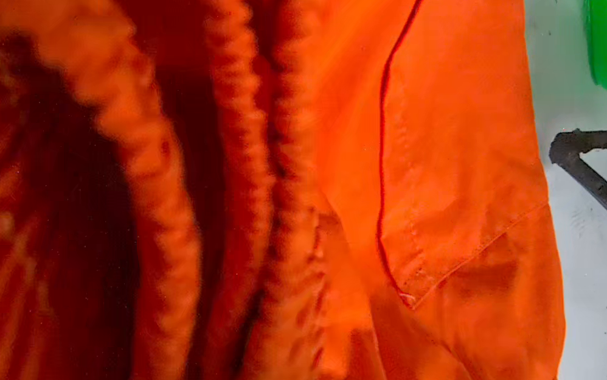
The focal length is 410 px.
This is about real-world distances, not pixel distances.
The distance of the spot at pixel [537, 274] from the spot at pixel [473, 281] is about 5 cm.
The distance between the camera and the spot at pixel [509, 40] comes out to 22 cm.
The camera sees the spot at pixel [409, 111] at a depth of 16 cm.
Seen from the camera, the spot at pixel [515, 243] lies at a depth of 22 cm.
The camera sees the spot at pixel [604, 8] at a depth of 42 cm.
